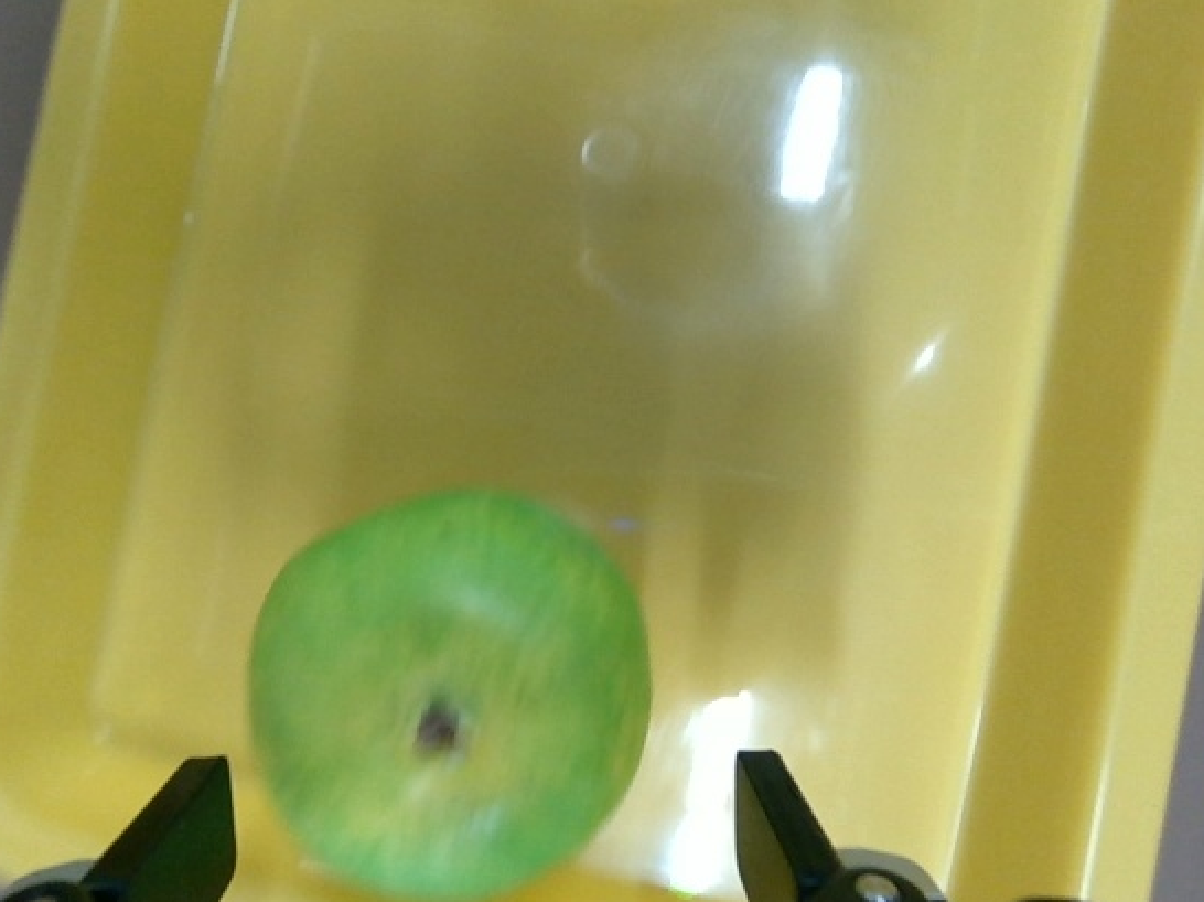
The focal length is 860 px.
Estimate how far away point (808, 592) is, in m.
0.198
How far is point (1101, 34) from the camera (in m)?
0.196
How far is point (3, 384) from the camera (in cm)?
19.7
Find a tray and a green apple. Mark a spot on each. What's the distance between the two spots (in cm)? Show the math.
Tray: pixel (1077, 479), depth ≈ 18.3 cm
Green apple: pixel (453, 693), depth ≈ 13.7 cm
Gap across the image ≈ 13.4 cm
Depth gap = 18.3 − 13.7 = 4.6 cm
Total distance = √(gap across the image² + depth gap²) = √(13.4² + 4.6²) = 14.2 cm
